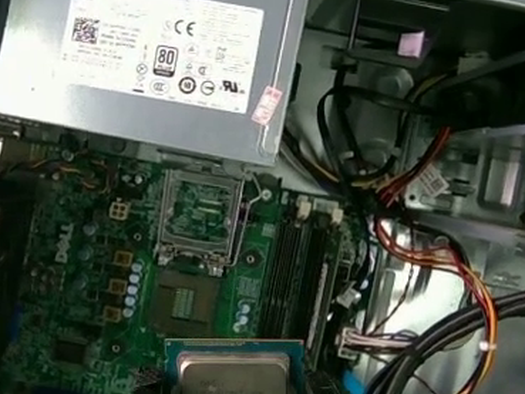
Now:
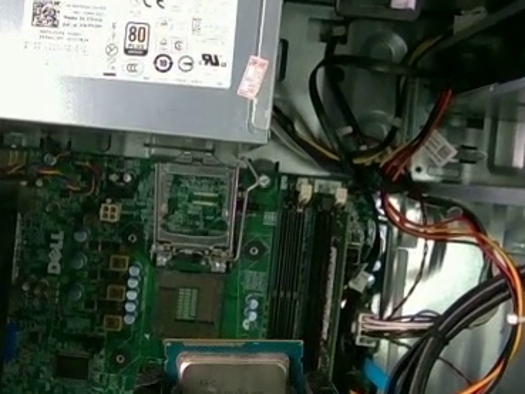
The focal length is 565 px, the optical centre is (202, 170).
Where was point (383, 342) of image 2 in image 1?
[363, 356]
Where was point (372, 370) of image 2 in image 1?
[350, 382]
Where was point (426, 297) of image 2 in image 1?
[407, 318]
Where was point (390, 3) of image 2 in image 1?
[397, 50]
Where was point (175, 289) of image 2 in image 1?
[173, 288]
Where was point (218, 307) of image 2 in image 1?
[212, 309]
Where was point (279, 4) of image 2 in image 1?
[297, 42]
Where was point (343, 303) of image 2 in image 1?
[329, 316]
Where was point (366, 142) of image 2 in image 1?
[365, 168]
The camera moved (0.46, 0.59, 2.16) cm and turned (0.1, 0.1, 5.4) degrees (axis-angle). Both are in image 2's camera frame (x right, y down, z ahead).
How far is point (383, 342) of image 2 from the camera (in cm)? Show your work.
Same point in image 1: (363, 356)
Lens distortion: small
With the camera's turn undone = (363, 356) rotated by (-0.1, -0.1, -5.4) degrees = (379, 341)
Shift in x = 379 - 383 = -4 px, too small to triangulate
Estimated depth ~ 32.8 cm
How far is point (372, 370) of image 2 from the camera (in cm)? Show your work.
Same point in image 1: (350, 382)
Lens distortion: small
With the camera's turn undone = (350, 382) rotated by (-0.1, -0.1, -5.4) degrees = (368, 368)
Shift in x = 368 - 372 = -4 px, too small to triangulate
Estimated depth ~ 31.5 cm
